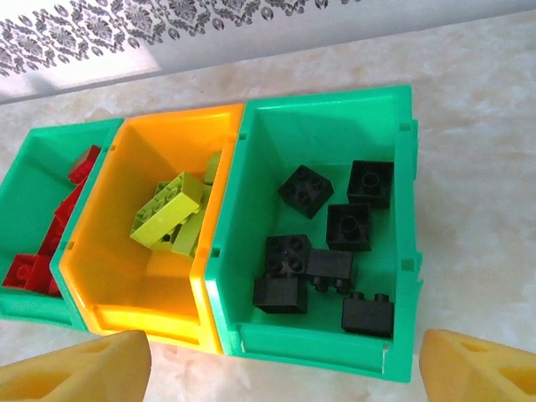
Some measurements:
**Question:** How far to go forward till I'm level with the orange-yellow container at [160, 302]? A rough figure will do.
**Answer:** About 17 cm, forward only.

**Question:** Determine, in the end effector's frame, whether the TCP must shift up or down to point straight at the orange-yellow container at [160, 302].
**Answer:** The gripper should go down.

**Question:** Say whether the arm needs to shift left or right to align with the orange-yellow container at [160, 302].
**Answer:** Left, as far as I can tell.

